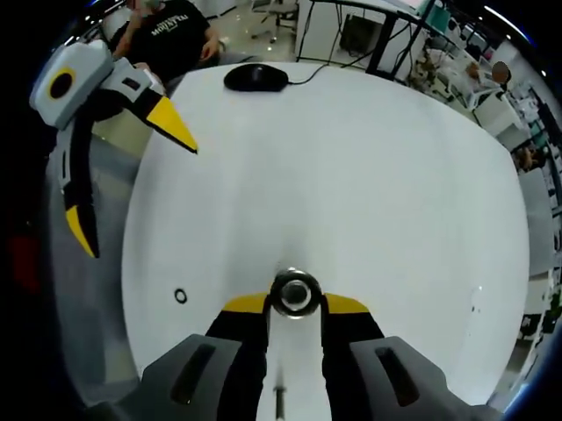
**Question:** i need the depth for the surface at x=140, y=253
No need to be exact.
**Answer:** 7in

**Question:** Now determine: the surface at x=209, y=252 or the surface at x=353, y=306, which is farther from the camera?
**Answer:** The surface at x=209, y=252

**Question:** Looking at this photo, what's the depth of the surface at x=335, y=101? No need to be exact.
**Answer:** 10in

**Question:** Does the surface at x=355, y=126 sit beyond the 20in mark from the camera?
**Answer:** No

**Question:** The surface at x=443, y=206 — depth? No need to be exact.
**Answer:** 8in

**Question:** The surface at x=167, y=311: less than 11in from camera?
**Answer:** Yes

